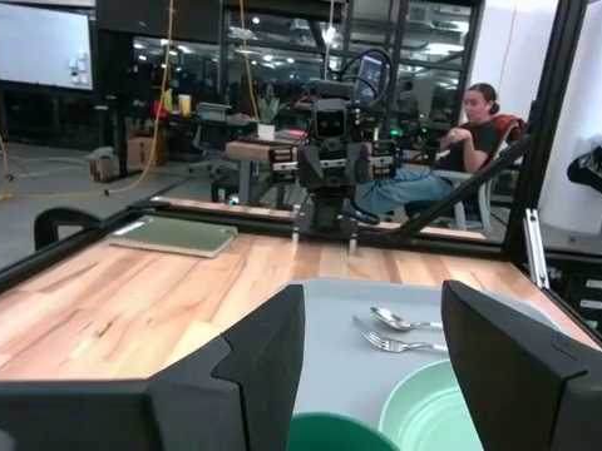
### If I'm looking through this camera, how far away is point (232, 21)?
Looks like 12.9 ft.

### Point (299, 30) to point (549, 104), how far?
That's roughly 12.6 ft.

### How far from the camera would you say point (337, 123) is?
Somewhere near 1.9 ft.

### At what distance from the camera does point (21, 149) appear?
The camera is 15.6 ft from point (21, 149).

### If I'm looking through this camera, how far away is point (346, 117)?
The camera is 1.9 ft from point (346, 117).

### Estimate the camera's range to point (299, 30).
Looks like 13.4 ft.

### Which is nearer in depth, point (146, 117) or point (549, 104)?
Point (549, 104) is closer to the camera.

